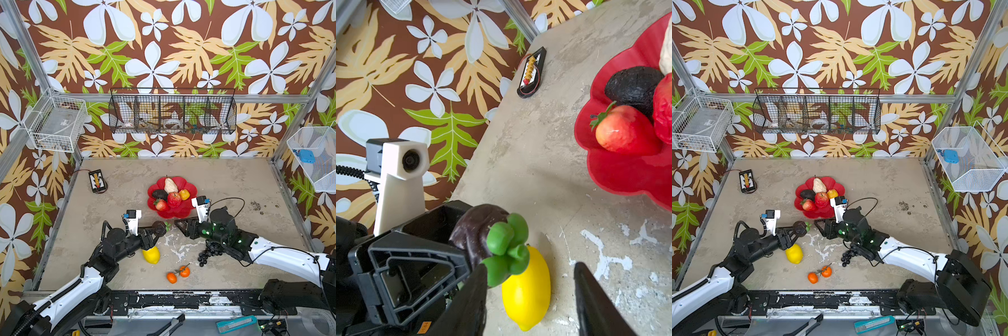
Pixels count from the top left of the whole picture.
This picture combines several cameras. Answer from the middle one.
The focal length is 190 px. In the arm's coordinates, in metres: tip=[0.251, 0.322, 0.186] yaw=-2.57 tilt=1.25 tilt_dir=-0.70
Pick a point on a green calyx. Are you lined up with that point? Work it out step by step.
Green calyx: at (507, 249)
Where the gripper would land if lowered vertically: (639, 300)
Gap right in the picture: about -0.038 m
Gap up in the picture: about 0.023 m
Picture right, in the arm's axes = (cos(yaw), sin(yaw)) = (cos(-2.57), sin(-2.57)) = (-0.841, -0.541)
Picture up, in the arm's axes = (-sin(yaw), cos(yaw)) = (0.541, -0.841)
Move = gap right * picture right + gap up * picture up = -0.038 * (-0.841, -0.541) + 0.023 * (0.541, -0.841) = (0.044, 0.001) m
Goal = tip + move = (0.251, 0.322) + (0.044, 0.001) = (0.295, 0.323) m
Distance to move = sqrt(0.044^2 + 0.001^2) = 0.044 m
Lined up (within 0.02 m)? 0.044 >= 0.02, so no
